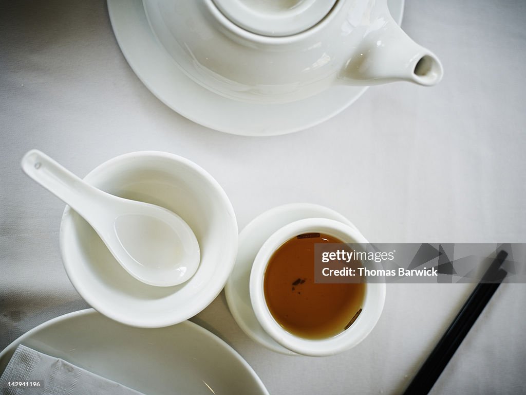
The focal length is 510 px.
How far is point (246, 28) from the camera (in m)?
0.274
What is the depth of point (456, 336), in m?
0.387
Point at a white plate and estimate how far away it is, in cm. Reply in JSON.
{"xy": [247, 259], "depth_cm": 34.8}
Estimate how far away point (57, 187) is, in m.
0.295
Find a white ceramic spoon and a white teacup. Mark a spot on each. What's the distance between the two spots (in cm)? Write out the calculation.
White ceramic spoon: pixel (124, 225), depth ≈ 32.6 cm
White teacup: pixel (292, 339), depth ≈ 30.9 cm
Difference in the image plane ≈ 12.6 cm
Depth difference = 32.6 − 30.9 = 1.7 cm
Total distance = √(difference in the image plane² + depth difference²) = √(12.6² + 1.7²) = 12.7 cm
